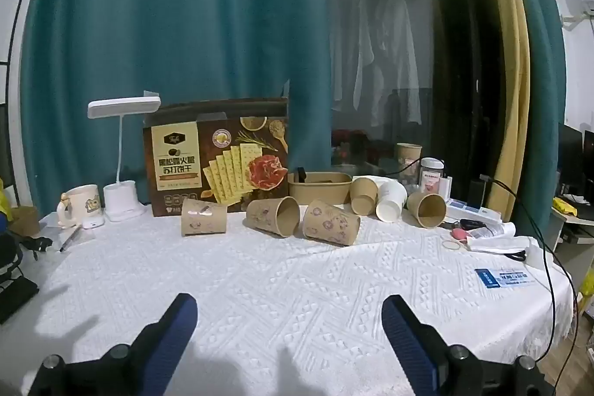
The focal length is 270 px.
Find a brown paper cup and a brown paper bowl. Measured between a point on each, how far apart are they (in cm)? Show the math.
Brown paper cup: pixel (328, 223), depth ≈ 43.8 cm
Brown paper bowl: pixel (202, 217), depth ≈ 47.3 cm
Difference in the image plane ≈ 22.3 cm
Depth difference = 47.3 - 43.8 = 3.5 cm
Straight-line distance = √(difference in the image plane² + depth difference²) = √(22.3² + 3.5²) = 22.6 cm
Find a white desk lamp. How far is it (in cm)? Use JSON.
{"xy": [122, 205], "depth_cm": 58.6}
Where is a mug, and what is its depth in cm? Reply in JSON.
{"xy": [82, 199], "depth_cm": 51.4}
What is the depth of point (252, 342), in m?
0.261
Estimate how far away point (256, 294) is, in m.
0.338
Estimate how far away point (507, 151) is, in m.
0.706
